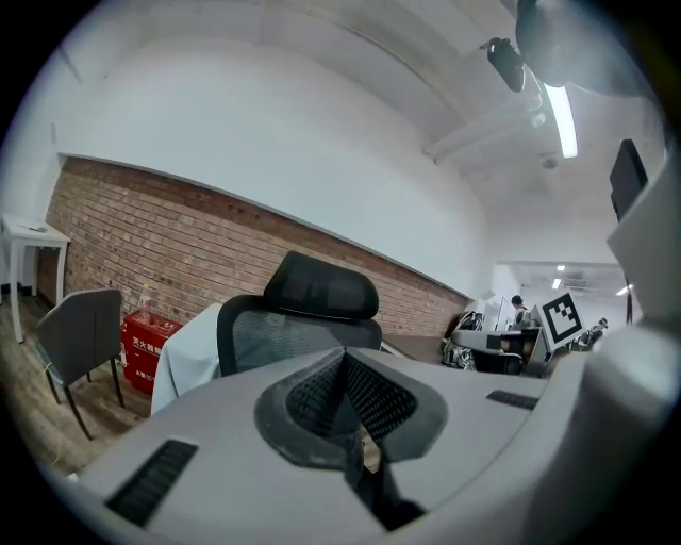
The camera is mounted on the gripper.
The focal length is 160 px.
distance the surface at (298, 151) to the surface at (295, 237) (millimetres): 588
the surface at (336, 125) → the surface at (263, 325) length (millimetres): 1423
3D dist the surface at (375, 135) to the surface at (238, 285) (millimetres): 1605
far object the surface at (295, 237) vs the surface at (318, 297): surface at (295, 237)
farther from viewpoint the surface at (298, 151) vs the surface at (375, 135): surface at (375, 135)
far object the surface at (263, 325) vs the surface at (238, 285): surface at (238, 285)
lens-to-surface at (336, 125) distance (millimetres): 993
